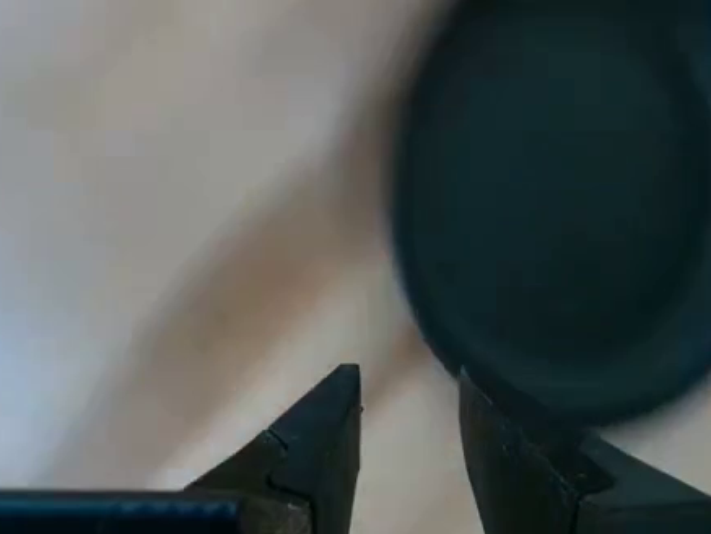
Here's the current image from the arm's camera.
Please give the horizontal and the vertical move that line up the jaws with the black plate @ (596, 202). Report lengths in inches. No need to be exact. Answer in a sentence.
Move 3 in to the right and 1 in up to align with the black plate @ (596, 202).
how far ahead of the gripper tips is the black plate @ (596, 202) along its axis
Report lengths in inches. No need to be exact. Tell me briefly.
5 in or so.
